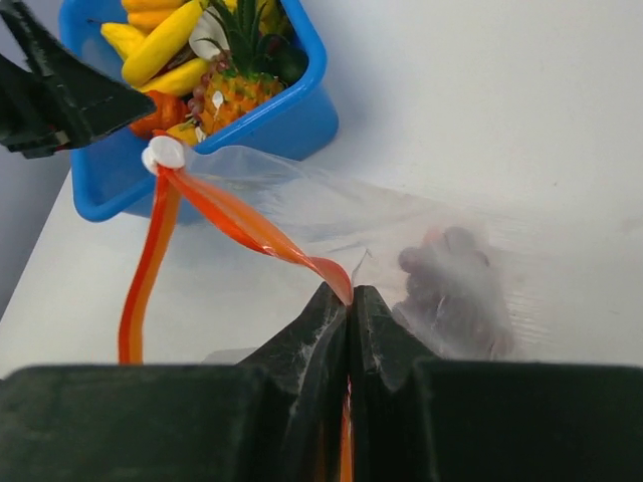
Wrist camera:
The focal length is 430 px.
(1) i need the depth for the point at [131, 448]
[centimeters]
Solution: 3.1 cm.
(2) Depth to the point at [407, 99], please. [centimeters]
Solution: 49.2 cm.
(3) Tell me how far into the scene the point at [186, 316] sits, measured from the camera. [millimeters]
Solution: 531 mm.
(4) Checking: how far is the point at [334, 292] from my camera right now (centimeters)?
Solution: 12.7 cm.
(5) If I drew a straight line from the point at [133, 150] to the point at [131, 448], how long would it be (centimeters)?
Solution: 61.3 cm.
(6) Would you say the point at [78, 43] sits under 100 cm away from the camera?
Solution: Yes.
